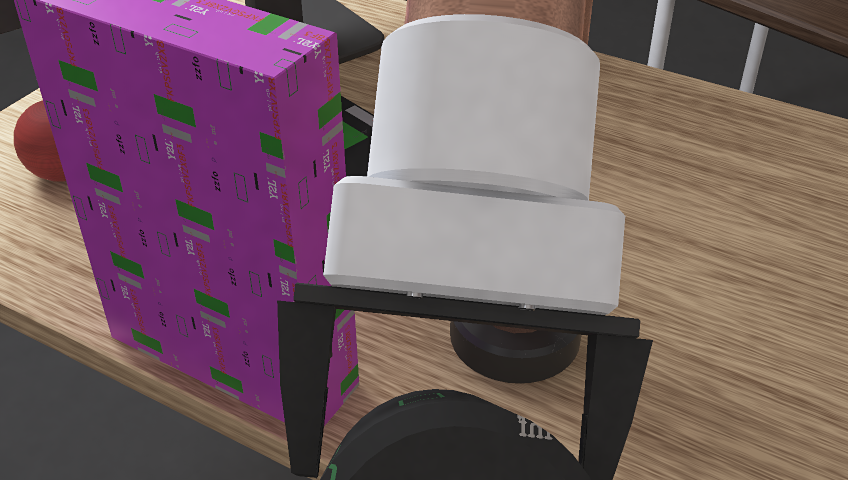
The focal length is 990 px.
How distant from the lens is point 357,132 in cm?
93.2

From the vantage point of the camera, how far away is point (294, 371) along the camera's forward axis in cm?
30.9

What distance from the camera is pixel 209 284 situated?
654 millimetres

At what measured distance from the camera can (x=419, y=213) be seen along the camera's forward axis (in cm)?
29.4

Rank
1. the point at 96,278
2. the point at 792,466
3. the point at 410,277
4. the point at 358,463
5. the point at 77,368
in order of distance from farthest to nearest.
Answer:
the point at 77,368 → the point at 96,278 → the point at 792,466 → the point at 410,277 → the point at 358,463

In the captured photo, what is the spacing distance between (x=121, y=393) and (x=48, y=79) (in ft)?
3.33

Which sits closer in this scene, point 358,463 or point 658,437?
point 358,463

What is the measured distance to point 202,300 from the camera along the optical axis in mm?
670

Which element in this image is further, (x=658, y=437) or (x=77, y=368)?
(x=77, y=368)

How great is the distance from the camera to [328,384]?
2.252 feet

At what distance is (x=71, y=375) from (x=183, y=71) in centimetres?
115.3

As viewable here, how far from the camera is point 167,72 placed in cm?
55.1

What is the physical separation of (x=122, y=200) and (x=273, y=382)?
0.16 m

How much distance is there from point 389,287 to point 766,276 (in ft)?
1.99

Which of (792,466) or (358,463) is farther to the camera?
(792,466)

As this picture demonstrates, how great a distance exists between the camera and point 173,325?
71.0cm

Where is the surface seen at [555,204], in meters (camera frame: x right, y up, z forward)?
(0.039, 0.011, 0.296)

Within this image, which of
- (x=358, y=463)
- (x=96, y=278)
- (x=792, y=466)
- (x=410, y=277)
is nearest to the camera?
(x=358, y=463)

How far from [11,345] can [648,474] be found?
4.123 feet

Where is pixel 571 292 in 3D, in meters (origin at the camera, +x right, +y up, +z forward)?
(0.044, -0.016, 0.293)

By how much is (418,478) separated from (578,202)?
9.8 centimetres

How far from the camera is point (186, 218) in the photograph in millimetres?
624

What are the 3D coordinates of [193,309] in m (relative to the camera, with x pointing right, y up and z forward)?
(-0.159, -0.048, 0.683)
